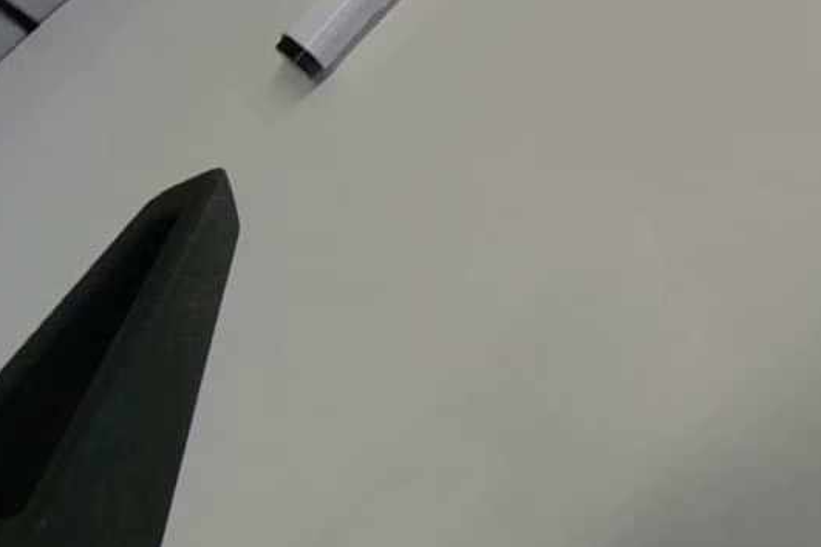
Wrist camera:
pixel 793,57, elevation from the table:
0.0in
